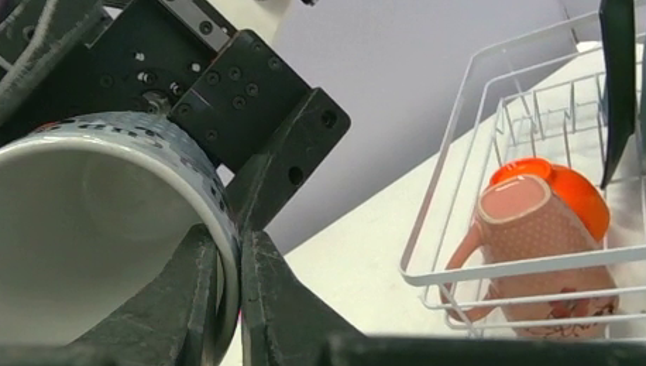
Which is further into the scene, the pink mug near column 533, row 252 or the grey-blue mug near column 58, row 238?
the pink mug
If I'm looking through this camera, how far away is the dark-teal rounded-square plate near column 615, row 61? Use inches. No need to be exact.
20 inches
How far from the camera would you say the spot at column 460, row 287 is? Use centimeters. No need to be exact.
54 centimeters
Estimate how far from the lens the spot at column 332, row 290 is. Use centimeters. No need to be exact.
70 centimeters
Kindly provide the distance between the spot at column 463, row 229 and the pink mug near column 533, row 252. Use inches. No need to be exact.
10 inches
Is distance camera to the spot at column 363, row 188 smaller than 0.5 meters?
no
